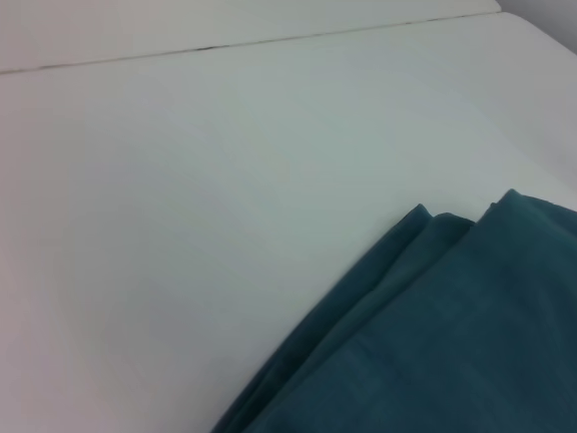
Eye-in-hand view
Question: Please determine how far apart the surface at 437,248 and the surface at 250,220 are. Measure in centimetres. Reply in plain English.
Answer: The distance separating the surface at 437,248 and the surface at 250,220 is roughly 9.4 cm.

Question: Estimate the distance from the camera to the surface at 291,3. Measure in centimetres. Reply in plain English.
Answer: Looking through the camera, the surface at 291,3 is about 50.8 cm away.

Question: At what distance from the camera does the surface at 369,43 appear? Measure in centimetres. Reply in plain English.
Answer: From the look of it, the surface at 369,43 is 50.7 cm from the camera.

